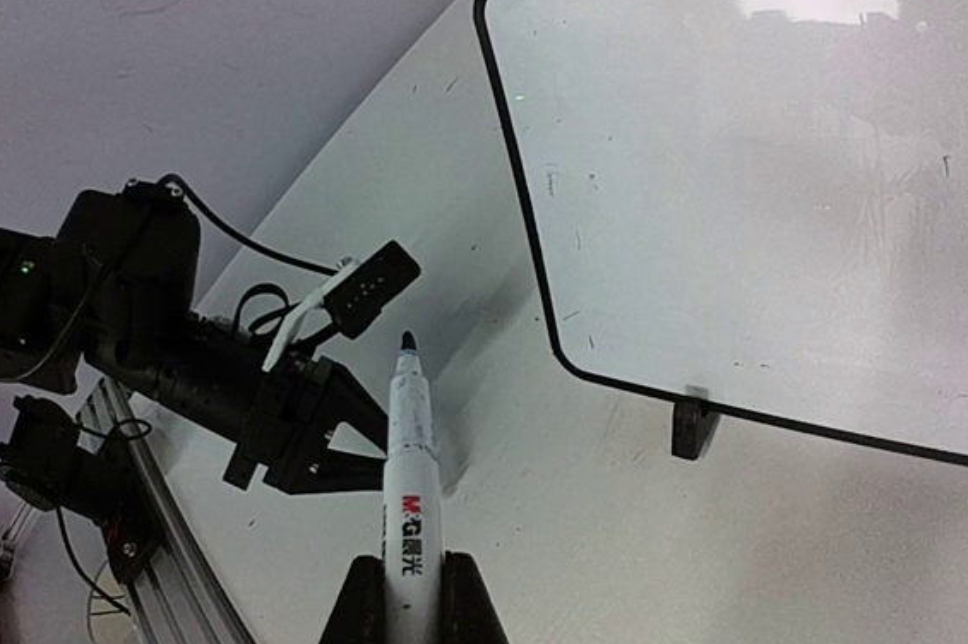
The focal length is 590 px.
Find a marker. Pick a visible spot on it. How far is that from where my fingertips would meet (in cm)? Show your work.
Where the fingertips would meet: at (428, 575), depth ≈ 9.4 cm
Marker: at (408, 447), depth ≈ 10.8 cm
Ahead = object depth - fingertip depth = 10.8 - 9.4 = 1.4 cm
Right of the fingertips ≈ -0.4 cm
Down from the fingertips ≈ -2.0 cm
Straight-line distance = sqrt(ahead^2 + right^2 + down^2) = sqrt(1.4^2 + (-0.4)^2 + (-2.0)^2) = 2.5 cm
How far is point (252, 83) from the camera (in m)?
0.69
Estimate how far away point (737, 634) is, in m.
0.20
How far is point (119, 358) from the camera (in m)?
0.29
